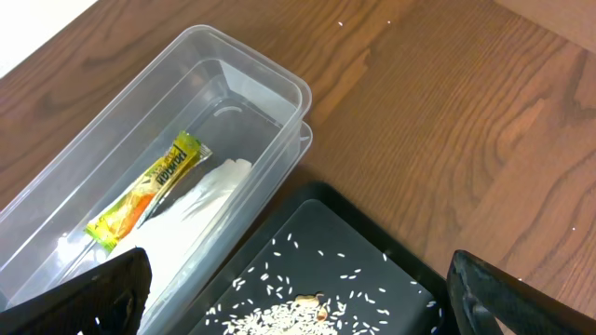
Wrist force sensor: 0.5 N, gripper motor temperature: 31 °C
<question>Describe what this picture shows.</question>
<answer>A wooden table holds a clear plastic bin with a colourful wrapper and something white inside, next to a black tray scattered with small white grains, with dark gripper jaws at the bottom edge.</answer>
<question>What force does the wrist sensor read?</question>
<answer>0.5 N</answer>
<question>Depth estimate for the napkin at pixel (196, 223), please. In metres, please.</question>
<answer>Approx. 0.284 meters.</answer>
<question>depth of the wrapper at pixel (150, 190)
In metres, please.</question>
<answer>Approx. 0.294 meters.</answer>
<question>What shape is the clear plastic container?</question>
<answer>A rectangle with rounded corners</answer>
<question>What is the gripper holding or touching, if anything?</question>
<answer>The gripper doesn't appear to be holding anything.</answer>
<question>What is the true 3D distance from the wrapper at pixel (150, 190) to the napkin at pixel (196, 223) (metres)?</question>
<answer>Approx. 0.059 meters.</answer>
